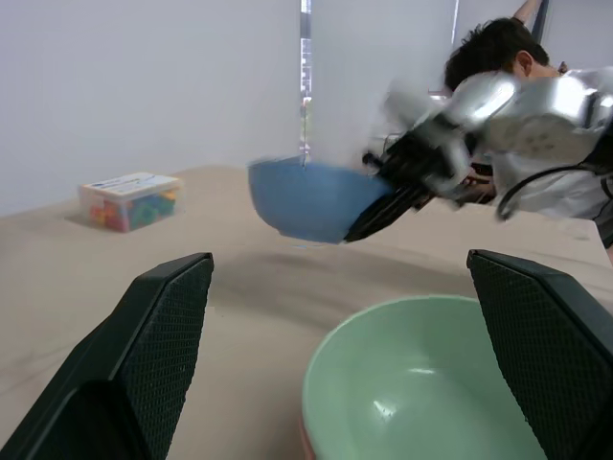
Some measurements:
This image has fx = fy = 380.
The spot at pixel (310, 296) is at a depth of 36.8 cm.
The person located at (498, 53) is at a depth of 89.9 cm.
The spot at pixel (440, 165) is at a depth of 29.7 cm.
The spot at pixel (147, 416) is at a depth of 6.3 cm.
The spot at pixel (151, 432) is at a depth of 6.4 cm.
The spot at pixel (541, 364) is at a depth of 7.1 cm.
